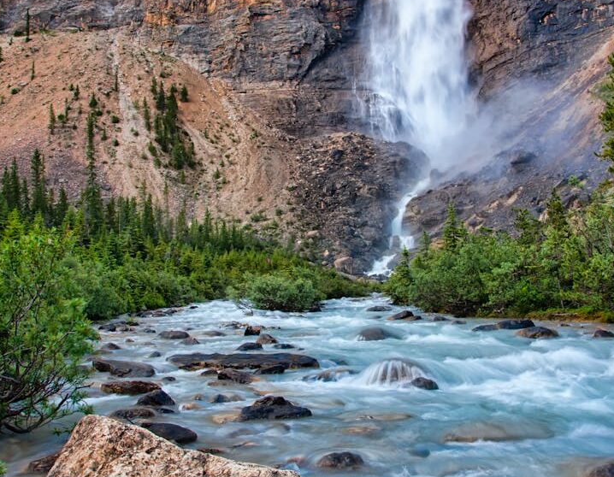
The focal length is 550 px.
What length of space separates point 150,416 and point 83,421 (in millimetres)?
5009

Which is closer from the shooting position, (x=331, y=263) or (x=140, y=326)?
(x=140, y=326)

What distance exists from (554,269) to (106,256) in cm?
2594

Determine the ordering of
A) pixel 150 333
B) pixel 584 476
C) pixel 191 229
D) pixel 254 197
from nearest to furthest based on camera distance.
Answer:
pixel 584 476
pixel 150 333
pixel 191 229
pixel 254 197

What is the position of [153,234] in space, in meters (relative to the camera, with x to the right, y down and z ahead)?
(-16.24, -0.41, 58.16)

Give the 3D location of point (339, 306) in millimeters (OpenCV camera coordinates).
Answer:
(2166, 4581, 36991)

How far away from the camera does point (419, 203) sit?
72.8 metres

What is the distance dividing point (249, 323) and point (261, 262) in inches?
986

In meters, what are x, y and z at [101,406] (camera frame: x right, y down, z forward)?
(-3.52, 2.88, 9.47)

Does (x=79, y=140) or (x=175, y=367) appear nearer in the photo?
(x=175, y=367)

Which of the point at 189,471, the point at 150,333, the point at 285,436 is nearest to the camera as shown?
the point at 189,471

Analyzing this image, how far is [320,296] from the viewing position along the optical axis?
133 feet

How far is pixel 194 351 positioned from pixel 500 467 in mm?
10584

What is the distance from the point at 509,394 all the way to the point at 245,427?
5.63 meters

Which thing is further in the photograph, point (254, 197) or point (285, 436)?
point (254, 197)

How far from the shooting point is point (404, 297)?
112 feet

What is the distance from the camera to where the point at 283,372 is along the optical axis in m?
12.9

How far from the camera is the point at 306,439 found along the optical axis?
8095mm

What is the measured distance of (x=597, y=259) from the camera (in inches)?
690

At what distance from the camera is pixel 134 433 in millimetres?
3721

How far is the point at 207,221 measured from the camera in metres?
64.7

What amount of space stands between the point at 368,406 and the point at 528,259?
15075mm

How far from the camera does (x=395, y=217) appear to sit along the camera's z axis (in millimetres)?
75699
